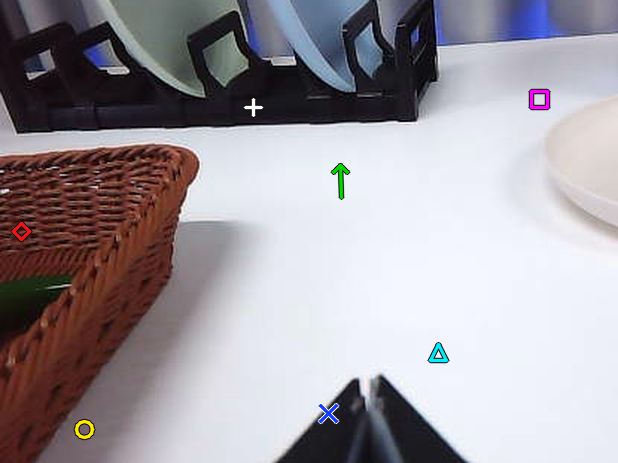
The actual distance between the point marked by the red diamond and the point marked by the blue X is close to thirty-seven centimetres.
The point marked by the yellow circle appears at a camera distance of thirty centimetres.
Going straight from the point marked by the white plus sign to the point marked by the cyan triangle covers thirty-seven centimetres.
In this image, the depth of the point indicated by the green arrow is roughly fifty-one centimetres.
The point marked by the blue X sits eleven centimetres from the camera.
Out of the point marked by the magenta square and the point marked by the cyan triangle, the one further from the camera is the point marked by the magenta square.
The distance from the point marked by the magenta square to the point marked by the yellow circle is forty-four centimetres.
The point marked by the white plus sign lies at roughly sixty-one centimetres from the camera.
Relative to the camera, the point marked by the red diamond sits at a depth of forty-three centimetres.
